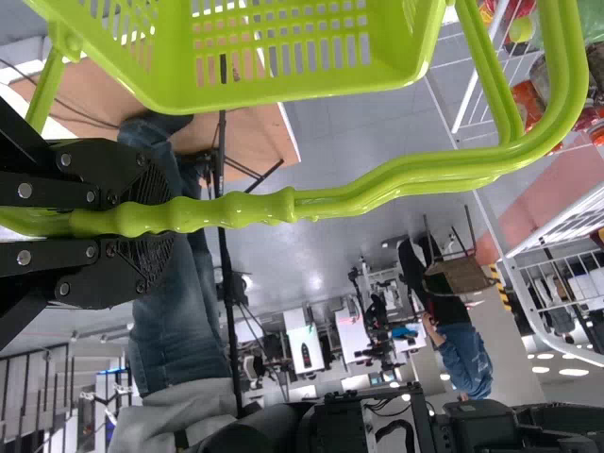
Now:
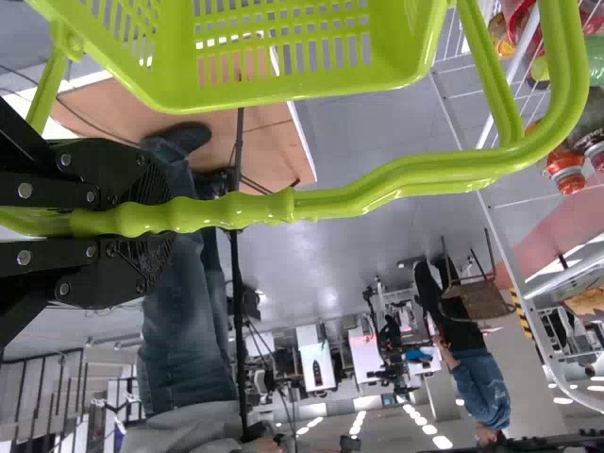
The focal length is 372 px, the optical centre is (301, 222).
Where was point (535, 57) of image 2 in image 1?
[513, 20]
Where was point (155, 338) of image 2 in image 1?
[146, 319]
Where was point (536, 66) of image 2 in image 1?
[514, 27]
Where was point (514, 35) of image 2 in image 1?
[493, 3]
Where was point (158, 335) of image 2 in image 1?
[149, 316]
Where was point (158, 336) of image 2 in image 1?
[149, 317]
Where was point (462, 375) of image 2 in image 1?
[449, 350]
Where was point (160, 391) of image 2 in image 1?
[154, 370]
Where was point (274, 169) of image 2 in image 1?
[257, 150]
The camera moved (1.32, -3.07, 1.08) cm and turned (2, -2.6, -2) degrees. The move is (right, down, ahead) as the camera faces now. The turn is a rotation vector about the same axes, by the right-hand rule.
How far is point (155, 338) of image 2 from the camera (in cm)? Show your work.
In image 1: (146, 319)
Lens distortion: small
Without the rotation = (146, 319) rotated by (-2, 2.6, 2) degrees = (161, 326)
Disparity in y = 326 − 338 = -12 px
Pixels from centre = 326 − 222 = 104 px
Depth = (focal length × move down − pixels from centre × move ahead) / disparity = (372 × (-3.07) − 104 × 1.08) / (-12) = (-1142.04 − 112.32) / (-12) = -1254.36 / (-12) = 104.5 cm
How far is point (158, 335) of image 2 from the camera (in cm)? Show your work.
In image 1: (149, 316)
Lens distortion: small
Without the rotation = (149, 316) rotated by (-2, 2.6, 2) degrees = (164, 323)
Disparity in y = 323 − 335 = -12 px
Pixels from centre = 323 − 222 = 101 px
Depth = (focal length × move down − pixels from centre × move ahead) / disparity = (372 × (-3.07) − 101 × 1.08) / (-12) = (-1142.04 − 109.08) / (-12) = -1251.12 / (-12) = 104.3 cm
